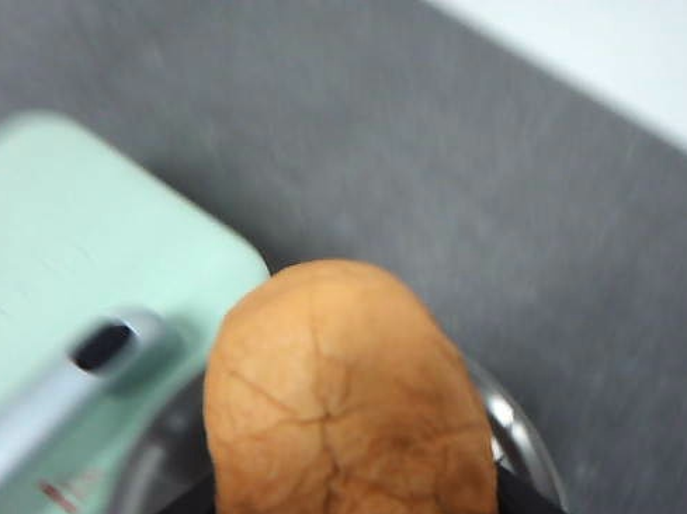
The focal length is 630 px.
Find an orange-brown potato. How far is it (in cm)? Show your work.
Position in the image: (347, 424)
Endpoints: (217, 482), (490, 460)
Size in the image = √((490 − 217)² + (482 − 460)²) = 274 px
True size ≈ 4.3 cm
Distance = focal length × true size / size in the image = 630 × 4.3 / 274 = 9.9 cm
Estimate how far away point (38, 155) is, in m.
0.312
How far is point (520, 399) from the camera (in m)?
0.390
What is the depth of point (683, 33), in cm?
44.0
